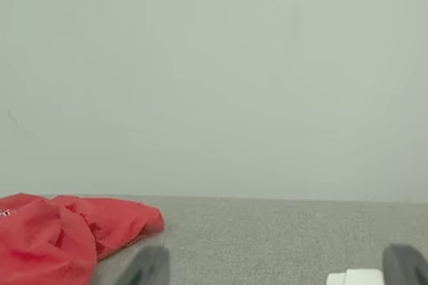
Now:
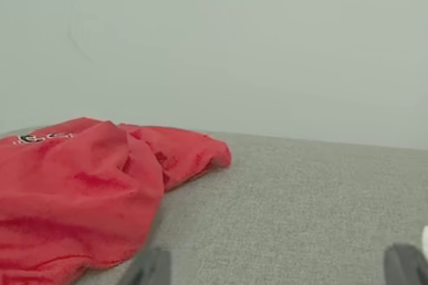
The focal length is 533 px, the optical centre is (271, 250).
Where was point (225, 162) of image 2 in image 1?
[158, 228]
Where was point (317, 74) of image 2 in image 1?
[247, 137]
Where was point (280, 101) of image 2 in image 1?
[214, 163]
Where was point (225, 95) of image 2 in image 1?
[161, 161]
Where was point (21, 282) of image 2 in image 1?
out of view
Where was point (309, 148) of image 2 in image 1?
[237, 209]
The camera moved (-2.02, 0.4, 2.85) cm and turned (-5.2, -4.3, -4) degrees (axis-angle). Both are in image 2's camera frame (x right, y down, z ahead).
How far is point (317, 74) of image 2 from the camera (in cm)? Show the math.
Match in image 1: (247, 137)
Lens distortion: small
Without the rotation = (247, 137) rotated by (5.2, 4.3, 4) degrees = (297, 85)
Parallax in x = 297 - 317 = -20 px
Pixels from centre = 297 - 271 = 26 px
Depth = (focal length × move right - pixels from centre × move ahead) / parallax = (533 × (-2.02) - 26 × 2.85) / (-20) = (-1076.66 - 74.1) / (-20) = -1150.76 / (-20) = 57.5 cm
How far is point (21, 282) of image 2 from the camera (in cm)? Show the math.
Match in image 1: out of view, so can't triangulate
Depth ≈ 24.4 cm
